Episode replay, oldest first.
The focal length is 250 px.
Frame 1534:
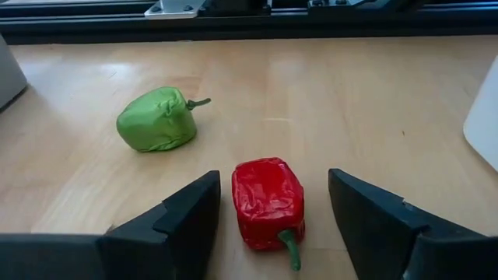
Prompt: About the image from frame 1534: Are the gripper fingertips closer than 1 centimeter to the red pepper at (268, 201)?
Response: no

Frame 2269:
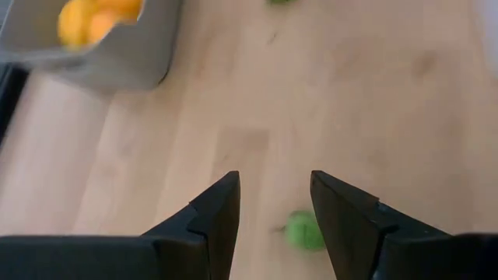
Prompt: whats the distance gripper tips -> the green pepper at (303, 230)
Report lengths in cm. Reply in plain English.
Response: approx 7.9 centimeters

